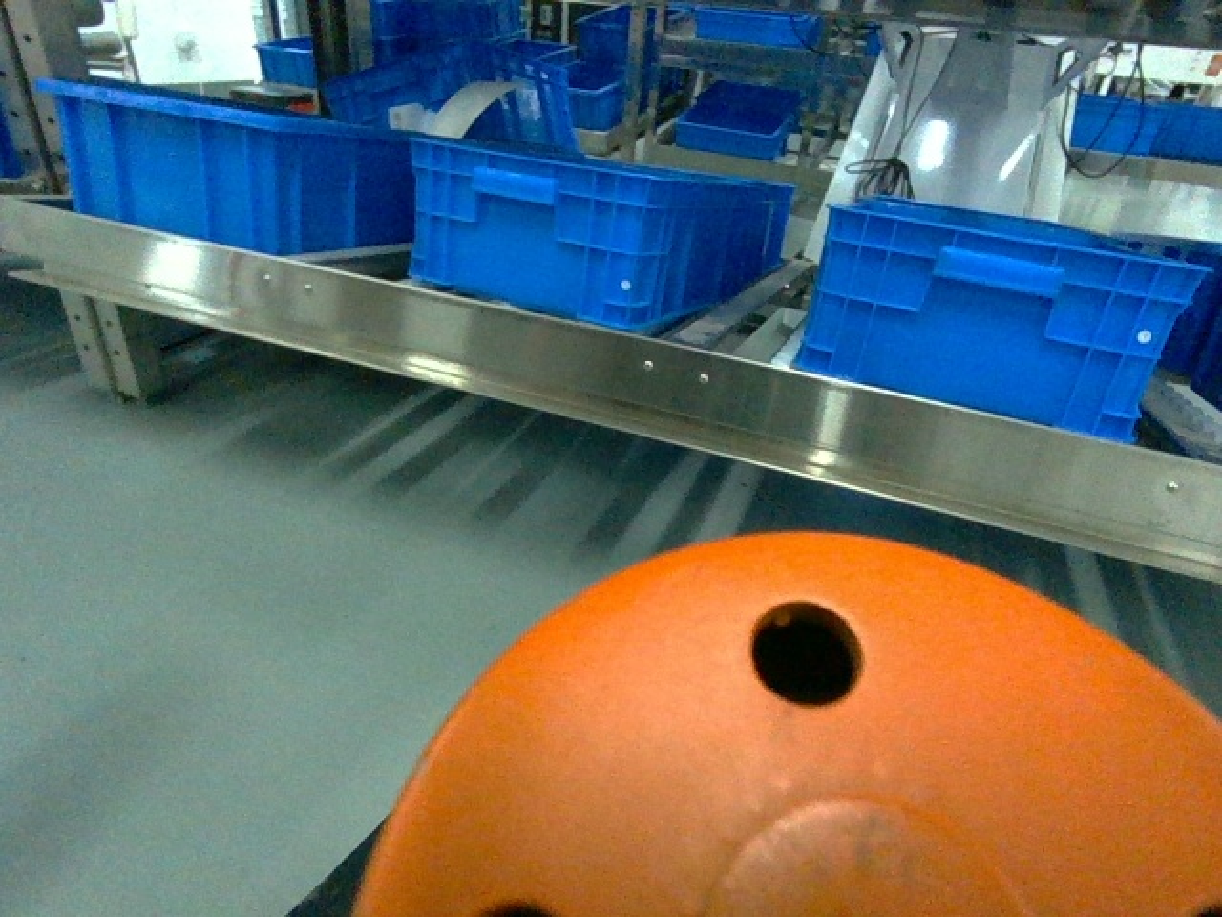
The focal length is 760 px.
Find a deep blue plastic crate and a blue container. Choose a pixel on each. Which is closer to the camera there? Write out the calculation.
Deep blue plastic crate: at (592, 239), depth ≈ 81.4 cm
Blue container: at (1028, 319), depth ≈ 68.5 cm
Comparison: 68.5 < 81.4
Closer: blue container
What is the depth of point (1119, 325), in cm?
66.1
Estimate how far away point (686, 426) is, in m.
0.77
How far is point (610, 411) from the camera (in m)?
0.79
